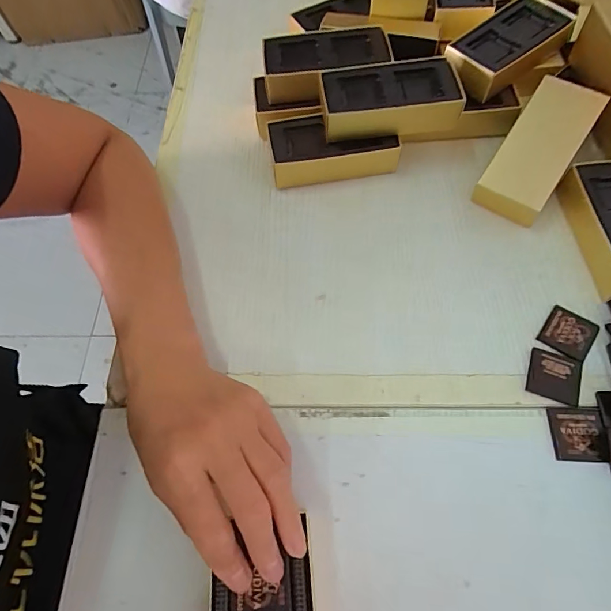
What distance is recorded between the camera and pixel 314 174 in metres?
0.377

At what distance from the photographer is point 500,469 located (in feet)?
0.900

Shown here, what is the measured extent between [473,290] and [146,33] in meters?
2.468

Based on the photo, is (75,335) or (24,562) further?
(75,335)

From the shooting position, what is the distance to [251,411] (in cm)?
24.1

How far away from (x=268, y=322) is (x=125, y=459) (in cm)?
14.0

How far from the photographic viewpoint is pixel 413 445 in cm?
28.2

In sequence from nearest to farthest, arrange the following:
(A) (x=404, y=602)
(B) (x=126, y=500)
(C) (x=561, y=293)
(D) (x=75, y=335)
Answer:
(A) (x=404, y=602) < (B) (x=126, y=500) < (C) (x=561, y=293) < (D) (x=75, y=335)

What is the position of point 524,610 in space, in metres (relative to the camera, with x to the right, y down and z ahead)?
(0.126, 0.175, 0.241)

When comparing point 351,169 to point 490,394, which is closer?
point 490,394

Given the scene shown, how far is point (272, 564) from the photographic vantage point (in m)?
0.222

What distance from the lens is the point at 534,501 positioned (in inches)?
10.46

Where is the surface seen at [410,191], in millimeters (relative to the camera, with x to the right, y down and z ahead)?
(97, -105, 382)

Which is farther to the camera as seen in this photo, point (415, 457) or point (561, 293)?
point (561, 293)

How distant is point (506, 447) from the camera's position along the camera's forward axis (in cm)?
28.0

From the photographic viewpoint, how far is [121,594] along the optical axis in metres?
0.252

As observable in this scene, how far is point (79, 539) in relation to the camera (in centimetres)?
26.8

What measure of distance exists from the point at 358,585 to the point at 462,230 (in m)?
0.281

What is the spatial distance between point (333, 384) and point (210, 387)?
0.094m

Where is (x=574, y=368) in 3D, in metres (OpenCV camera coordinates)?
(0.190, 0.044, 0.295)

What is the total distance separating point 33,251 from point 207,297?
1.055 m

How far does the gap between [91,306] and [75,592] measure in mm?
1020

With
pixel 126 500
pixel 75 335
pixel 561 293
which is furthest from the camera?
pixel 75 335
